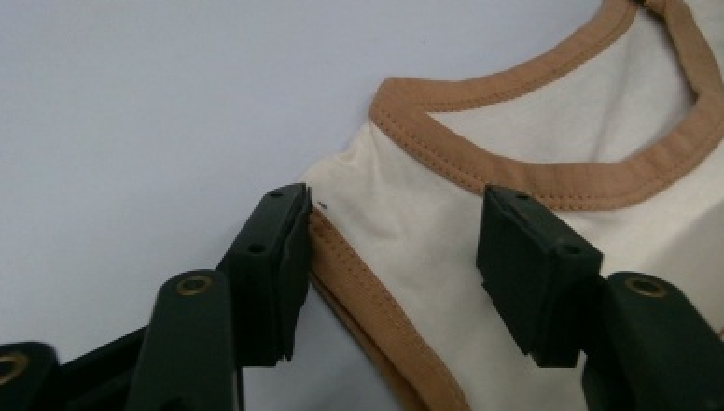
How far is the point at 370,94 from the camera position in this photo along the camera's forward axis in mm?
131

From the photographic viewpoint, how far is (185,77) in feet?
0.45

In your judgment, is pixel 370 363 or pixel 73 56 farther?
pixel 73 56

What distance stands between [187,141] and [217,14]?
0.06 metres

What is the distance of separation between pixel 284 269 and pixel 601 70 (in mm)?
125

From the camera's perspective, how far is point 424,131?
0.12 metres

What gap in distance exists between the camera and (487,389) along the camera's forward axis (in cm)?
9.1

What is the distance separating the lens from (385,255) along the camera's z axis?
0.10 meters

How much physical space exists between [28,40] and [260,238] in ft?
0.45

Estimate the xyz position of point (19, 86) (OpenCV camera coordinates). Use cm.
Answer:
(-11.3, -3.9, 13.5)

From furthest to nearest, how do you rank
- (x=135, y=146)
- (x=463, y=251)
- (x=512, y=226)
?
(x=135, y=146) → (x=463, y=251) → (x=512, y=226)

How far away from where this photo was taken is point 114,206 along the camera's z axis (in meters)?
0.12

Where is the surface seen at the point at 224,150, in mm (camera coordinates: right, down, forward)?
(-42, -17, 124)

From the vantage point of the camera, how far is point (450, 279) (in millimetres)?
100

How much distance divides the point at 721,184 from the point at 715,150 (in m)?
0.01

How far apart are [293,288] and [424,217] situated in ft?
0.13

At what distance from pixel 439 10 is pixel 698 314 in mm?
129

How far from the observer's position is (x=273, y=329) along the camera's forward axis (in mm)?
71

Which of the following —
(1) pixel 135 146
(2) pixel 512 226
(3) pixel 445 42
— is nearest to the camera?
(2) pixel 512 226

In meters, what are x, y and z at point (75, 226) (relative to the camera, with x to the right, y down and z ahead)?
(-0.080, 0.006, 0.113)

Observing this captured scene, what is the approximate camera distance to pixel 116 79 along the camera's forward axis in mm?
136

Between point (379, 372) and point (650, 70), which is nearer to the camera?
point (379, 372)
